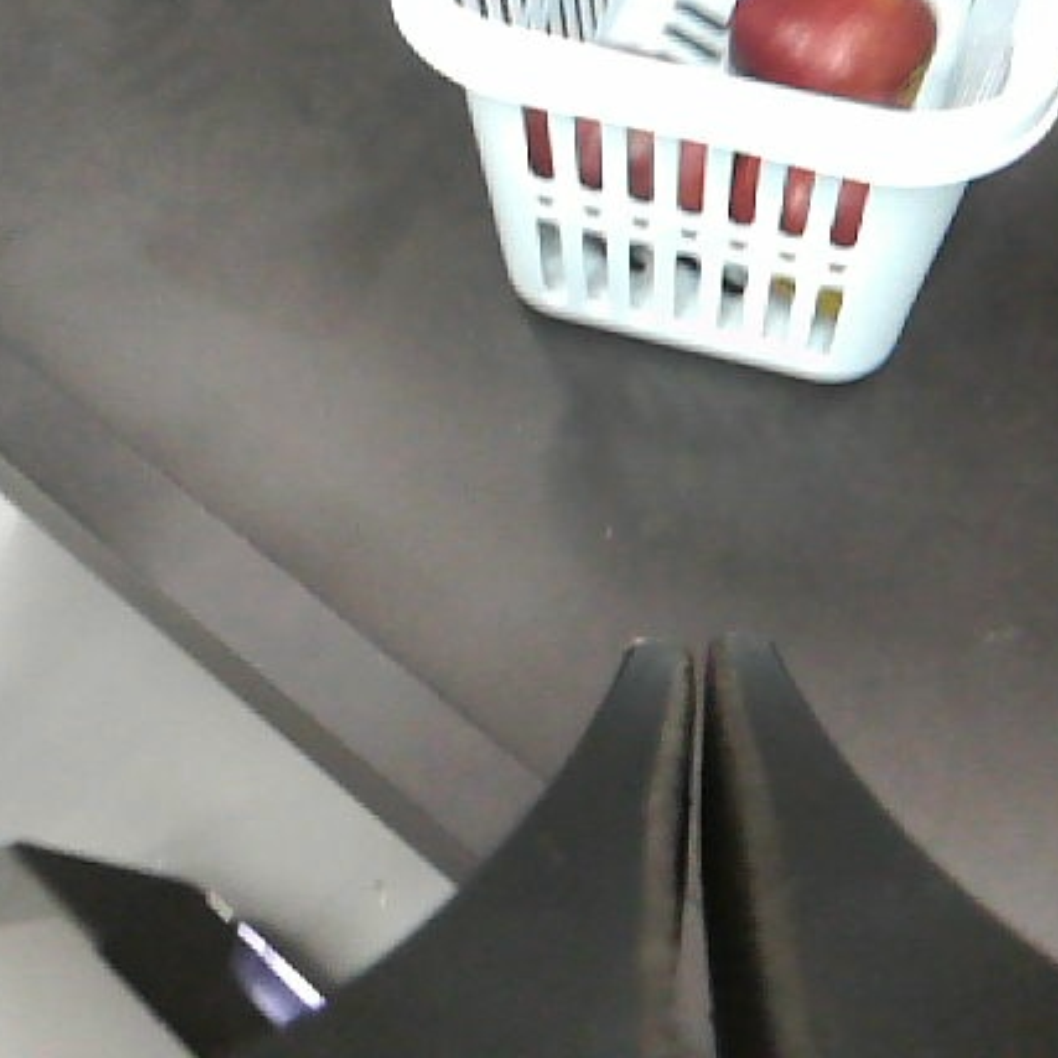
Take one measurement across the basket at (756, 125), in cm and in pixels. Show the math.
Real size ≈ 17.2 cm
Edges: (474, 125), (1049, 125)
Size in pixels = 1049 − 474 = 575 px
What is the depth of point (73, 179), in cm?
50.0
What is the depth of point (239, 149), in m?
0.515
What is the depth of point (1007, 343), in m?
0.481
